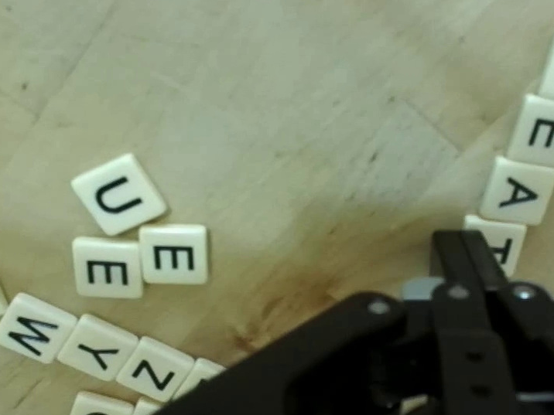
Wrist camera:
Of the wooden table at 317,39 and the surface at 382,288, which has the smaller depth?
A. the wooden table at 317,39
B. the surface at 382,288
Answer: A.
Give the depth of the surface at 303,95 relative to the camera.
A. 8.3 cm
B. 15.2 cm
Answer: B.
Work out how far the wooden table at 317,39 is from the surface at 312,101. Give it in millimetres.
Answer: 16 mm
